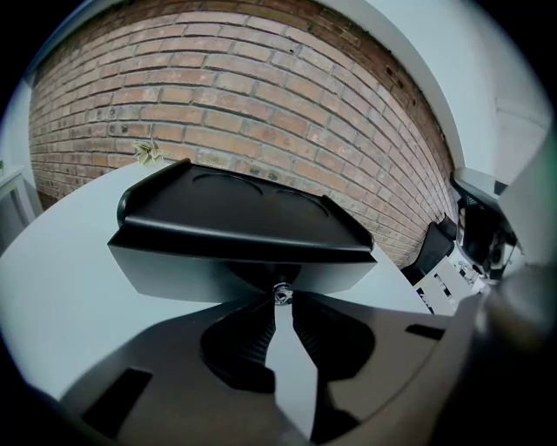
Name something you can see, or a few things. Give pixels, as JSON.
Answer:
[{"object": "small metal knob", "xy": [281, 293]}]

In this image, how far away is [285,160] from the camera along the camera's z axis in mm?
393

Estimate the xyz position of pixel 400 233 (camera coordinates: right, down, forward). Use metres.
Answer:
(0.844, 0.061, 0.731)

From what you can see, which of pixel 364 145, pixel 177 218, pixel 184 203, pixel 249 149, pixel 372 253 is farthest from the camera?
pixel 364 145

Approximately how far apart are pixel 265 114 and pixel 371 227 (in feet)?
2.34

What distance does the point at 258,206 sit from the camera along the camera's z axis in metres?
0.13

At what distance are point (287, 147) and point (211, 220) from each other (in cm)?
37.8

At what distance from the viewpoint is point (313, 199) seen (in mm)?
220

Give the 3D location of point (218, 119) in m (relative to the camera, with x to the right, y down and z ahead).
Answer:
(-0.174, -0.296, 0.292)

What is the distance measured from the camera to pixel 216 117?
286 mm

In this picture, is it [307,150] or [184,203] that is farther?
[307,150]

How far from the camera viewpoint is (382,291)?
0.19 metres

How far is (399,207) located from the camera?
0.59 m

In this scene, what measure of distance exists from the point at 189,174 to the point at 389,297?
366 millimetres

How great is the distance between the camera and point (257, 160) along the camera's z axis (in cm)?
37.9

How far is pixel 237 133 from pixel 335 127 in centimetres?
30.9

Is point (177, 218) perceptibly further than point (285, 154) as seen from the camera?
No

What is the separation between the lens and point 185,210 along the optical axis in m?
0.08
